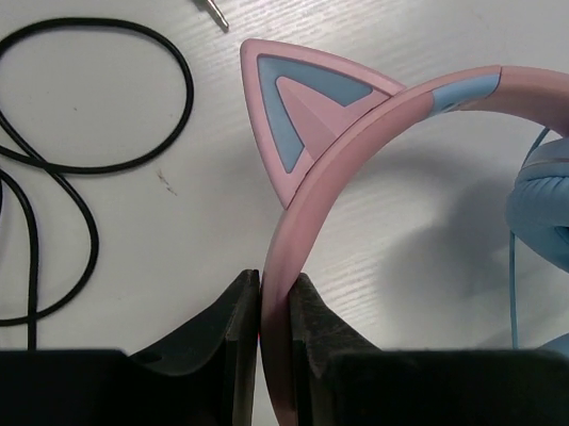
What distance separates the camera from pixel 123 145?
0.621ft

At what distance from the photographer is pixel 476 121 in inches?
8.13

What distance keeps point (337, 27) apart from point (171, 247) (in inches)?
5.03

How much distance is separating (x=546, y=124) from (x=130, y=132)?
0.167m

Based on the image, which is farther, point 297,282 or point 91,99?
point 91,99

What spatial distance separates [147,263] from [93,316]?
36mm

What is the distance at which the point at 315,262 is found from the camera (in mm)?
205

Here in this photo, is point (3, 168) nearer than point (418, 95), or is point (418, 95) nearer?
point (418, 95)

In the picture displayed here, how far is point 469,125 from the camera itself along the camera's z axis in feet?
0.676

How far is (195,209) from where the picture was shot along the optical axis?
196 millimetres

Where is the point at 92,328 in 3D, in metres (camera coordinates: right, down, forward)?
(-0.091, 0.055, 0.196)

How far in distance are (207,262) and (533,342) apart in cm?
18.3

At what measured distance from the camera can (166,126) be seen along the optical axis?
19.0cm

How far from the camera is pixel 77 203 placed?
0.188m

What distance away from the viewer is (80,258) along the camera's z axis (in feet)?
0.629

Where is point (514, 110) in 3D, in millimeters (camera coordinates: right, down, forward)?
(78, -35, 142)

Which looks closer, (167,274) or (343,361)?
(343,361)

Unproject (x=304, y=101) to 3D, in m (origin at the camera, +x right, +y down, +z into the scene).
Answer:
(0.006, -0.034, 0.129)

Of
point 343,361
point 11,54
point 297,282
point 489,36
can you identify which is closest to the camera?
point 343,361

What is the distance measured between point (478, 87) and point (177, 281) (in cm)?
14.9

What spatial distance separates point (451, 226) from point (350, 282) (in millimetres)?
59

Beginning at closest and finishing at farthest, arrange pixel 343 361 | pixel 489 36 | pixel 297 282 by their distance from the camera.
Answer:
pixel 343 361
pixel 297 282
pixel 489 36

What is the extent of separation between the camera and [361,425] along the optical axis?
0.030m
